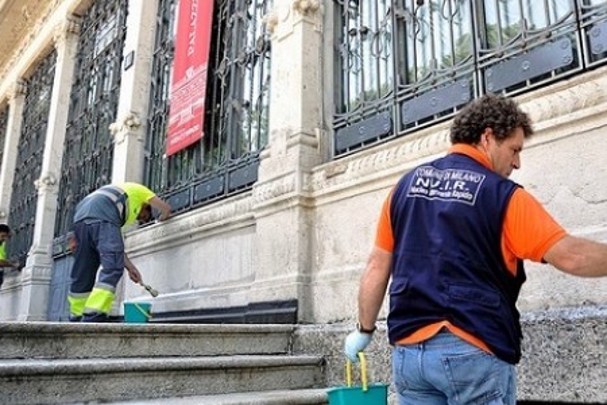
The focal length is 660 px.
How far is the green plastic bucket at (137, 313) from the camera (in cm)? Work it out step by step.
Edges: (123, 311), (151, 311)
Physical span ≈ 22.3 cm
Span in the image = 151 - 123 = 28 px
Distance = focal length × physical span / span in the image = 660 × 22.3 / 28 = 525.6 cm
